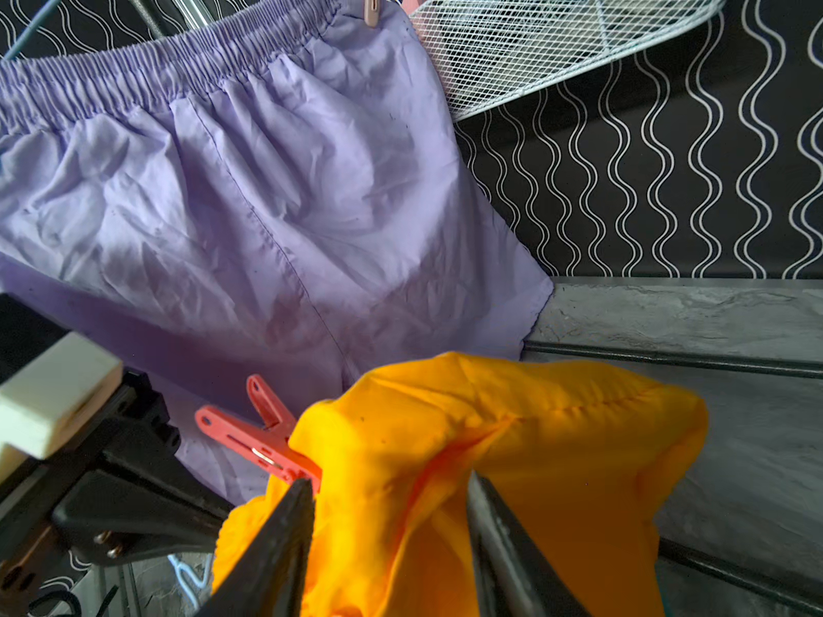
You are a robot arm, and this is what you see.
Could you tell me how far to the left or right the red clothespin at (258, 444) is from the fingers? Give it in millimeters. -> Compared with the fingertips, the red clothespin at (258, 444) sits off to the side by 56 mm left.
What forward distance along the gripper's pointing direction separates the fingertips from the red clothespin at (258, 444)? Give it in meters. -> The forward distance from the fingertips along the gripper's pointing direction to the red clothespin at (258, 444) is 0.040 m.
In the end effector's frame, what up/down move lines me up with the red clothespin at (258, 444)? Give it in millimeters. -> The up/down offset of the red clothespin at (258, 444) from the tool axis, in the tool frame, is 25 mm down.
